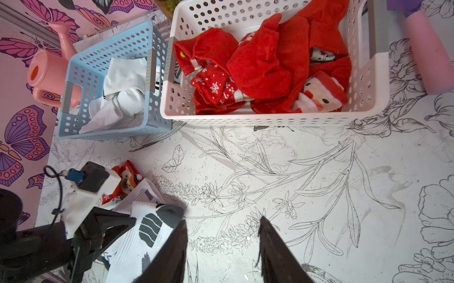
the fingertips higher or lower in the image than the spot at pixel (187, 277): higher
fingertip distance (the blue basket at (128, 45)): 18 inches
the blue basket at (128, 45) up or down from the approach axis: up
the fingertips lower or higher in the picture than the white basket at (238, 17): lower
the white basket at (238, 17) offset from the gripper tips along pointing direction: 12 inches
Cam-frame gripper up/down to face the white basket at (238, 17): up
